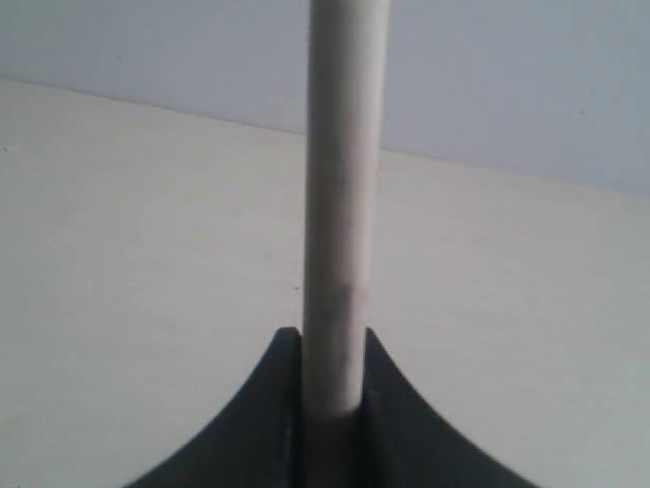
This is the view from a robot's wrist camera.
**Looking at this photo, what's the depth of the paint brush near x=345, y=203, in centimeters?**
7.3 cm.

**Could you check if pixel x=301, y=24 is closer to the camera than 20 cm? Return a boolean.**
False

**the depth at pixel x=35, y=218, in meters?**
About 0.351 m from the camera.

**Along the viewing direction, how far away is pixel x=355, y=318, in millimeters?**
80 mm.

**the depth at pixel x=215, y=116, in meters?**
I'd estimate 0.514 m.

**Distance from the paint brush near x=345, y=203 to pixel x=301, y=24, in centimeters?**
Looks like 42.9 cm.

